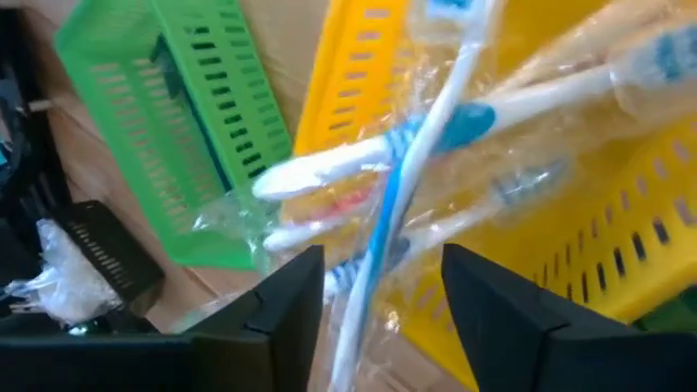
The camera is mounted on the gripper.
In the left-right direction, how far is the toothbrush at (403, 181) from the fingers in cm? Right 0.3 centimetres
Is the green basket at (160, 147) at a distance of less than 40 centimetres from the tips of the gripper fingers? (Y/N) Y
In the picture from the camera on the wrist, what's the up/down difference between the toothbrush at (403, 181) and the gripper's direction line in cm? Up 2.5 centimetres
